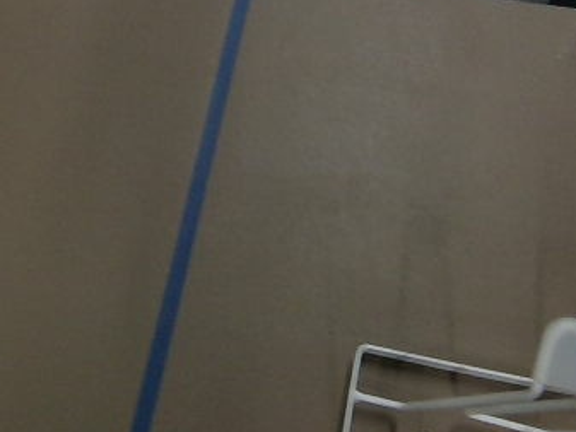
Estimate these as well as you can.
**Pixel (192,280) vs pixel (551,23): is the first one farther from the camera? (yes/no)**
No

**Say the depth of pixel (344,110). (in centimeters) No need to be exact. Spell it out.**
Forty-eight centimetres

**Distance of pixel (48,256) from the lens? (in centimeters) No need to be exact. Spell it out.**
Forty-three centimetres

**Find the depth of pixel (498,256). (in centimeters) No need to be exact. Spell it out.**
Forty-six centimetres

**Does the gap between the lens and pixel (344,332) exceed 30 centimetres? (yes/no)**
Yes

**From where this photo was taken, how far away is pixel (517,422)? (in centimeters) No need to be exact. Spell it out.**
Forty-three centimetres

